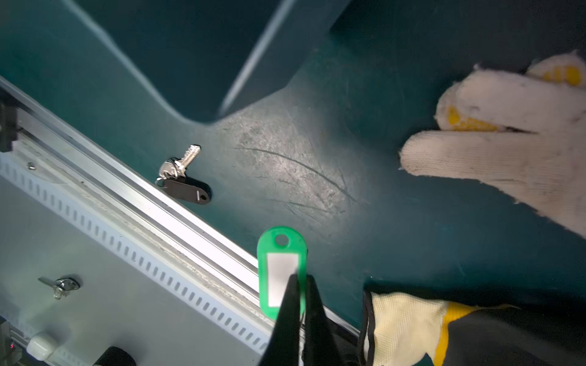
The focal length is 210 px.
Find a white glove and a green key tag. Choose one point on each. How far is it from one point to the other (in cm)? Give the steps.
White glove: pixel (534, 165), depth: about 12.9 cm
Green key tag: pixel (281, 254), depth: about 9.4 cm
Offset in the image plane: about 16.2 cm
Depth offset = 12.9 - 9.4 = 3.5 cm
Distance = sqrt(offset in the image plane^2 + depth offset^2) = sqrt(16.2^2 + 3.5^2) = 16.6 cm
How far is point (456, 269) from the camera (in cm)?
17.5
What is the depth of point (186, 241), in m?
0.233
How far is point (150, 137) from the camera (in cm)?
19.7
